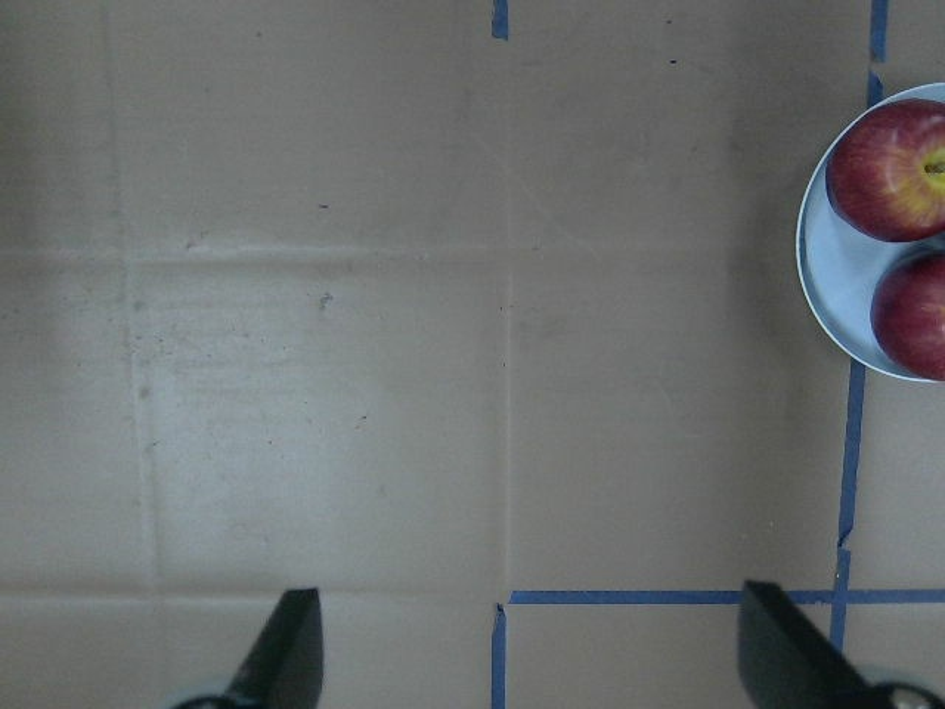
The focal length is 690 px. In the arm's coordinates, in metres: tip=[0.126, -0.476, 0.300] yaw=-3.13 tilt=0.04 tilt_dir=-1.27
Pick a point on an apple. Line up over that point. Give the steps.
Apple: pixel (888, 161)
Going straight down, the gripper lands at: (502, 411)
Offset right in the image: about 0.207 m
Offset up in the image: about 0.144 m
Image right, in the arm's axes = (cos(yaw), sin(yaw)) = (cos(-3.13), sin(-3.13)) = (-1.000, -0.012)
Image up, in the arm's axes = (-sin(yaw), cos(yaw)) = (0.012, -1.000)
Move = offset right * image right + offset up * image up = 0.207 * (-1.000, -0.012) + 0.144 * (0.012, -1.000) = (-0.205, -0.146) m
New position = tip + move = (0.126, -0.476) + (-0.205, -0.146) = (-0.079, -0.622) m
Distance to move = sqrt((-0.205)^2 + (-0.146)^2) = 0.252 m
Lined up to begin with (within 0.02 m)? 0.252 >= 0.02, so no
